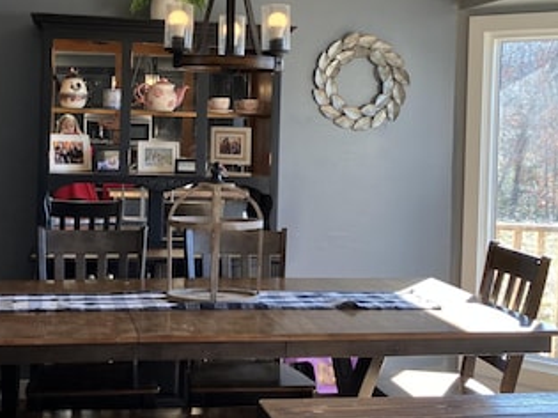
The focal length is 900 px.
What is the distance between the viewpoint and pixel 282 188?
15.1ft

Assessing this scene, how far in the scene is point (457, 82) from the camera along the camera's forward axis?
477 cm

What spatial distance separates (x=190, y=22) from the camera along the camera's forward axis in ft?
9.29

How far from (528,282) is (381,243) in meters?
1.71

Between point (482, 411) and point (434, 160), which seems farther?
point (434, 160)

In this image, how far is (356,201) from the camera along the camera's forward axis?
472 centimetres

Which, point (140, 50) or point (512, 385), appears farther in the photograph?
point (140, 50)

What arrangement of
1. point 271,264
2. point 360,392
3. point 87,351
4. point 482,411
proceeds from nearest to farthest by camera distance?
1. point 482,411
2. point 87,351
3. point 360,392
4. point 271,264

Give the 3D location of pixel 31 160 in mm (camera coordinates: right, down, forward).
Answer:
(-1200, -235, 4277)

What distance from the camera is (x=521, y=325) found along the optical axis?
2822 millimetres

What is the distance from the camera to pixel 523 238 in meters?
4.69

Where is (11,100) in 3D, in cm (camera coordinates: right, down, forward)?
(-129, -52, 424)

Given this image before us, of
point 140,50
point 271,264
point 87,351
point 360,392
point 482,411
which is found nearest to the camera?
point 482,411

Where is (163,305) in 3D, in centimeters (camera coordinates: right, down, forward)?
(-37, 31, 287)

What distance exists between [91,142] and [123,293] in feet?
4.61

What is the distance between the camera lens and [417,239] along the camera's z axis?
4823 mm

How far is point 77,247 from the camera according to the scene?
333 centimetres

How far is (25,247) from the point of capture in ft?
14.2

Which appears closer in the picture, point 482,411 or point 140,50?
point 482,411

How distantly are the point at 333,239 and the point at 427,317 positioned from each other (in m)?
1.86

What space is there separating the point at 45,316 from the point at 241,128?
205 centimetres

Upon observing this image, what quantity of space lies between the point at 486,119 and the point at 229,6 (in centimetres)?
223

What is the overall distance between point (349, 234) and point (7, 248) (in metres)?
1.74
